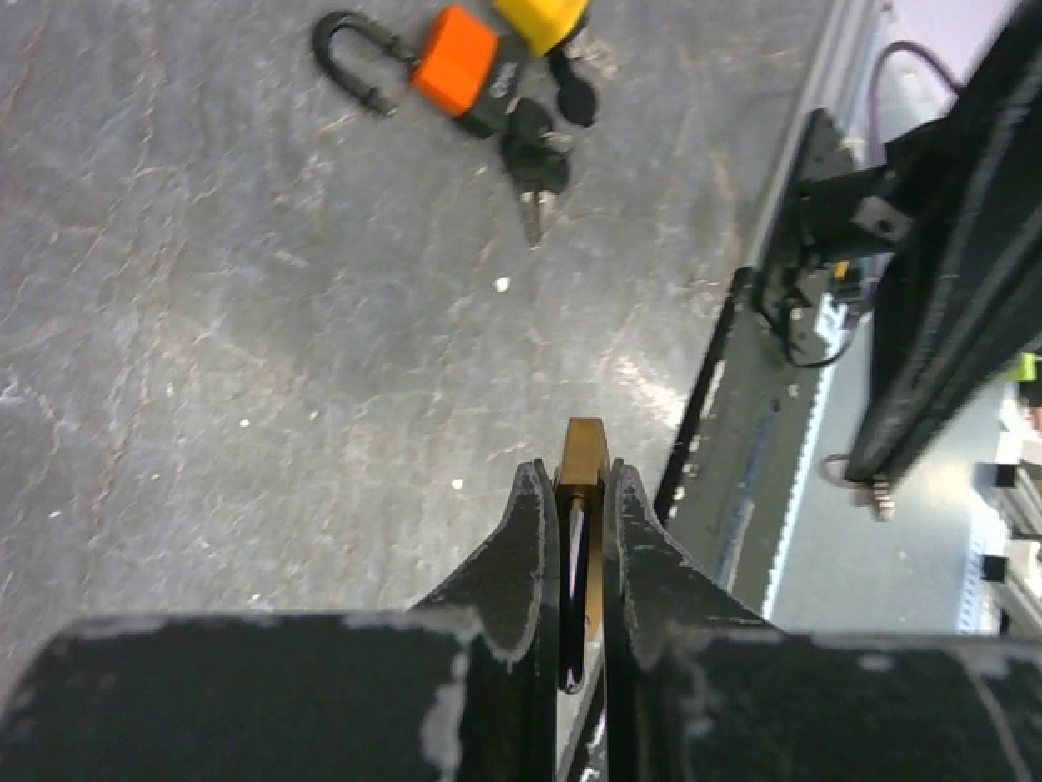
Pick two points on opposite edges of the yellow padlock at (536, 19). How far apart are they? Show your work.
Actual span ~ 3.9 cm
Opposite edges: (504, 19), (584, 19)
Apparent span = 584 - 504 = 80 px
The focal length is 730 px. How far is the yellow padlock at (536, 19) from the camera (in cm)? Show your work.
Depth = focal length * actual span / apparent span = 730 * 3.9 / 80 = 35.6 cm
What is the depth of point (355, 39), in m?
0.304
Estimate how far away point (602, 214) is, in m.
0.404
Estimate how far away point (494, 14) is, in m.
0.357
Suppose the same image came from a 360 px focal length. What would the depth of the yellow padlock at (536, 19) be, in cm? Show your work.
Depth = focal length * actual span / apparent span = 360 * 3.9 / 80 = 17.6 cm
